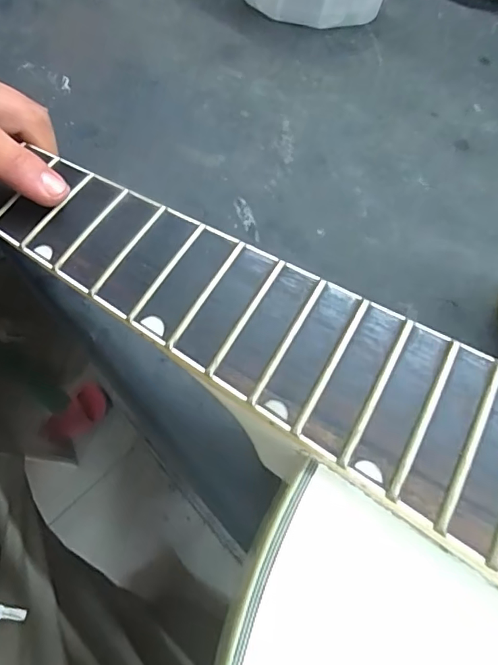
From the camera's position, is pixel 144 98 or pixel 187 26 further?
pixel 187 26

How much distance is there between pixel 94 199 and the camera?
20.0 cm

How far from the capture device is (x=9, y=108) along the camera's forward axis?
20.0cm

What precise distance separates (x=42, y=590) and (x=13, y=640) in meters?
0.033

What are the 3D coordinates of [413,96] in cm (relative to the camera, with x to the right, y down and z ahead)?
(12.7, -19.1, 36.5)

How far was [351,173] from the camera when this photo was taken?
0.336 m

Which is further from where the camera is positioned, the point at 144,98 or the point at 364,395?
the point at 144,98

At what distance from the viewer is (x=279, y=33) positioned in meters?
0.389

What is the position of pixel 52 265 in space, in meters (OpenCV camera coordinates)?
(-0.083, -0.030, 0.185)

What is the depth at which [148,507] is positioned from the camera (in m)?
0.947

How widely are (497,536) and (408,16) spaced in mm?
440

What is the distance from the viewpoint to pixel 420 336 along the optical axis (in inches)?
6.79

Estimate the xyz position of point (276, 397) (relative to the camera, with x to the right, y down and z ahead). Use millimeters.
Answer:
(6, 17, 166)

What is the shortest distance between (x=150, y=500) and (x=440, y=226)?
792 mm

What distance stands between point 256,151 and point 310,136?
0.047 meters

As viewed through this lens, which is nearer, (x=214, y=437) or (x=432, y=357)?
(x=432, y=357)

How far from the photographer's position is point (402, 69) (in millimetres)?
374

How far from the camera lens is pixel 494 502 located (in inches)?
6.08

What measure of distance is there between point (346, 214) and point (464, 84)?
6.87 inches

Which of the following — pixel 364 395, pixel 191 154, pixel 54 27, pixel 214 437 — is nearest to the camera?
pixel 364 395

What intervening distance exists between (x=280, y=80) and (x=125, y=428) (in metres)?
0.762

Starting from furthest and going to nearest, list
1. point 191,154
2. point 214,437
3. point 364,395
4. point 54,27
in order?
1. point 54,27
2. point 191,154
3. point 214,437
4. point 364,395

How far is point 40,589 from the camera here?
1.237ft
